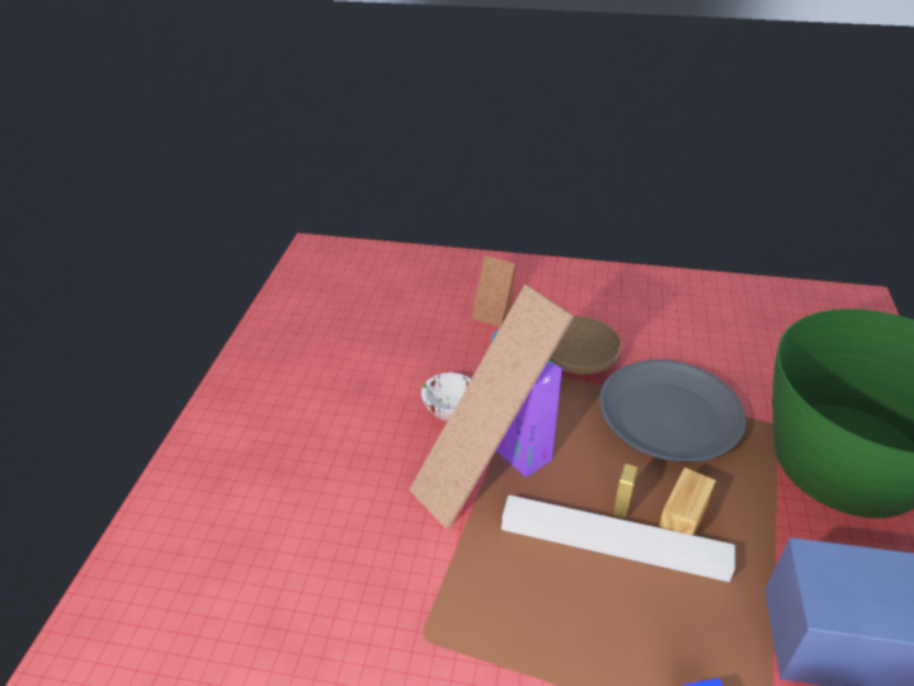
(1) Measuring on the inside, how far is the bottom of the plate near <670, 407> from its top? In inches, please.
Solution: About 0.6 in
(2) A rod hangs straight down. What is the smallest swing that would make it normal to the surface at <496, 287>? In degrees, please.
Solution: About 61 degrees
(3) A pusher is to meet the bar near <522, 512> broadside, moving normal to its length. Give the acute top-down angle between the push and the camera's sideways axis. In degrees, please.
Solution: About 74 degrees
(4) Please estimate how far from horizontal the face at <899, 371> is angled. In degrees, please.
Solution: About 76 degrees
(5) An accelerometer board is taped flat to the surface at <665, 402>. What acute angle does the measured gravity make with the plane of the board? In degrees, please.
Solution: About 90 degrees
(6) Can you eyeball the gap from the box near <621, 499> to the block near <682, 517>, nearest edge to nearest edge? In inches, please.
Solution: About 1.3 in
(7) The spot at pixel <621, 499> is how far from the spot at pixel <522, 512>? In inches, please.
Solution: About 3.9 in
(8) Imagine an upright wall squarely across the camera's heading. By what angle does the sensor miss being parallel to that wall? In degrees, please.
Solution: About 40 degrees
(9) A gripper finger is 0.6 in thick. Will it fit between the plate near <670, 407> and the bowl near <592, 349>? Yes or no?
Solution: No
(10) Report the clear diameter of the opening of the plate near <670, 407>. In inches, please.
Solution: About 6.0 in
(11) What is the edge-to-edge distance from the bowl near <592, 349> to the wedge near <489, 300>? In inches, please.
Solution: About 2.7 in
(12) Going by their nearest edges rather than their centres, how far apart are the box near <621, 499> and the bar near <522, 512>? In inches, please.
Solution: About 0.6 in
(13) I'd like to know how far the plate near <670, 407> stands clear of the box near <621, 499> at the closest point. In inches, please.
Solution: About 2.2 in
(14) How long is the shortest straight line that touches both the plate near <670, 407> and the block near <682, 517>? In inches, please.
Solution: About 1.0 in
